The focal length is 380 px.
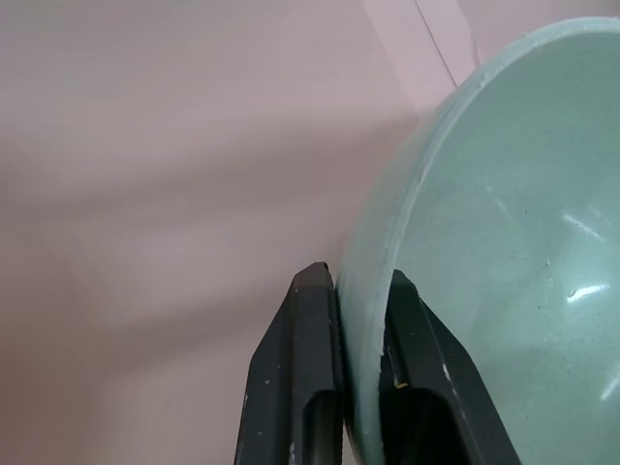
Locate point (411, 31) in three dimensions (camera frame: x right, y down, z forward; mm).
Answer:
(50, -95, 178)

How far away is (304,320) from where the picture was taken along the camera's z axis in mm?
68

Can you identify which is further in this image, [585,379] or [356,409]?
[585,379]

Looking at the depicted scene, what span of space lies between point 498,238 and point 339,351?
83 millimetres

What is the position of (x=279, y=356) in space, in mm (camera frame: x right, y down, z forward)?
(-4, 21, 64)

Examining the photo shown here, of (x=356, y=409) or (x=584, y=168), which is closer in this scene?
(x=356, y=409)

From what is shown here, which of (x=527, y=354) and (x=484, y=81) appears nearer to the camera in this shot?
(x=484, y=81)

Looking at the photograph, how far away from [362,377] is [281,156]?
0.089 metres

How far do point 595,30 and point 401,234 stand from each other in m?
0.055

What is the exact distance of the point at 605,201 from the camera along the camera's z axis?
0.439 feet

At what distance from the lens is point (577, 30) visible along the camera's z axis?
6.8 cm

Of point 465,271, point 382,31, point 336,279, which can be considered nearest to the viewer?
point 336,279

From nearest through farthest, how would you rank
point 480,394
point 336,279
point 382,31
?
1. point 480,394
2. point 336,279
3. point 382,31

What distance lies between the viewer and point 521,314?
0.128m

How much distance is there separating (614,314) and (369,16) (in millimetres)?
156

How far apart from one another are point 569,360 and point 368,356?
114mm

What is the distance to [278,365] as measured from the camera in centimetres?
6.3

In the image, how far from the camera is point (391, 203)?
0.201 feet

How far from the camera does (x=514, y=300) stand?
0.125 metres

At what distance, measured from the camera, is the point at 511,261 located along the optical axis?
4.88 inches

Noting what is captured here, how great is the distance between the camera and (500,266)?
0.399 feet

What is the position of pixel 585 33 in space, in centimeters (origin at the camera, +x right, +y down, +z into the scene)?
(5.2, -3.7, 6.9)

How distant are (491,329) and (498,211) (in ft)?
0.126
